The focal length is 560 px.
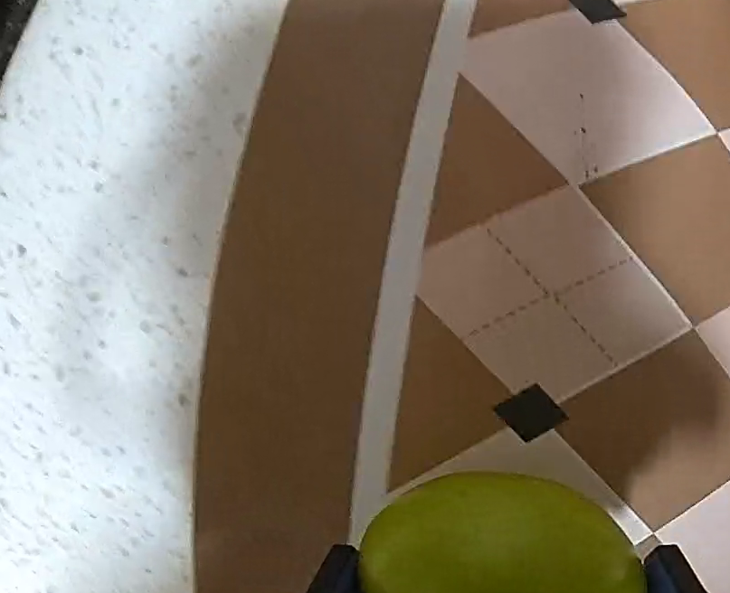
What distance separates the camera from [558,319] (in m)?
0.132

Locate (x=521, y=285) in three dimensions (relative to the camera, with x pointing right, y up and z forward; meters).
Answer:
(0.038, 0.003, 0.133)

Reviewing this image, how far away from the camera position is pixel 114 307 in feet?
0.435

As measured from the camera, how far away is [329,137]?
13.5 cm

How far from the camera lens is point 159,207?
134 mm

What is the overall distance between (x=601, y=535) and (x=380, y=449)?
58mm

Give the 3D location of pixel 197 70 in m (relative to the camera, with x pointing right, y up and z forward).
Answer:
(-0.047, 0.061, 0.136)

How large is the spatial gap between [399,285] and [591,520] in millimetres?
69

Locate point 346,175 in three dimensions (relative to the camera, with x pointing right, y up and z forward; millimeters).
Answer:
(-5, 30, 134)

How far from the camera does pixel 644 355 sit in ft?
0.433

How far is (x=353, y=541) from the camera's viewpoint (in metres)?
0.129

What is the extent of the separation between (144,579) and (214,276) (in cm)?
8.2

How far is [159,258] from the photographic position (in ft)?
0.437

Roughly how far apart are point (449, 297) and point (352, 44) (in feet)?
0.235

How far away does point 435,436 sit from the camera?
13.1 centimetres

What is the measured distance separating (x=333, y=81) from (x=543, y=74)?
5.4 centimetres

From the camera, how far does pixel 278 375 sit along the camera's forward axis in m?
0.132

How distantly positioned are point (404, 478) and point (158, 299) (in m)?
0.076
